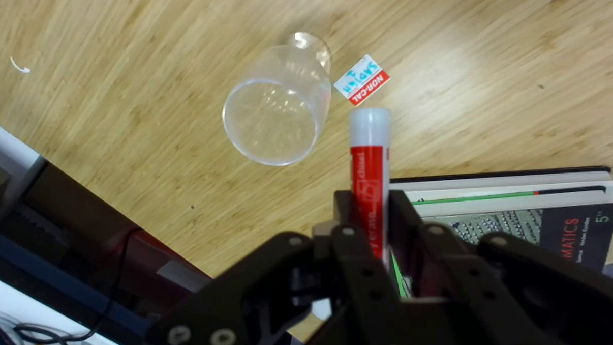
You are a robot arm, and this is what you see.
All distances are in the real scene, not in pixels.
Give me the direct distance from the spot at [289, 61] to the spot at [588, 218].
0.393 metres.
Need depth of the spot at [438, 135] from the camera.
0.438 metres.
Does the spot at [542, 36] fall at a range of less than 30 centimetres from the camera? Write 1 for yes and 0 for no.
0
